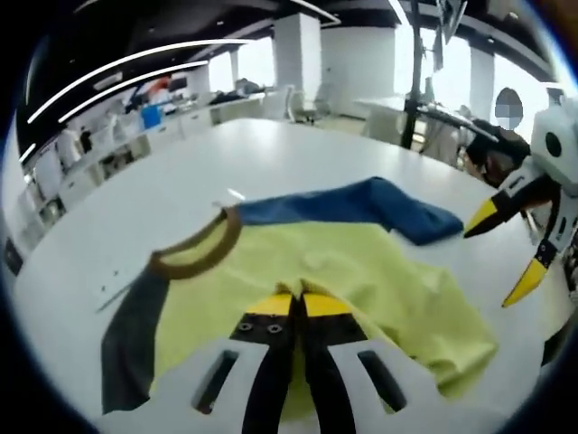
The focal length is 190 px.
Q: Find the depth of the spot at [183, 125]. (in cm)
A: From the lens, the spot at [183, 125] is about 162 centimetres away.
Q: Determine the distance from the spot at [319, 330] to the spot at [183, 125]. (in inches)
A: The 3D distance between the spot at [319, 330] and the spot at [183, 125] comes to 86 inches.
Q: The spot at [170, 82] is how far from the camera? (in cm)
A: The distance between the lens and the spot at [170, 82] is 306 centimetres.
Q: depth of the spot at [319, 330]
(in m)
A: From where the picture was taken, the spot at [319, 330] is about 0.07 metres away.
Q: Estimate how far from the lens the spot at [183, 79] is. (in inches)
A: The spot at [183, 79] lies at roughly 129 inches from the camera.
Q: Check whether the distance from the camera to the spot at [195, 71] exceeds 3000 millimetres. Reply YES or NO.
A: YES
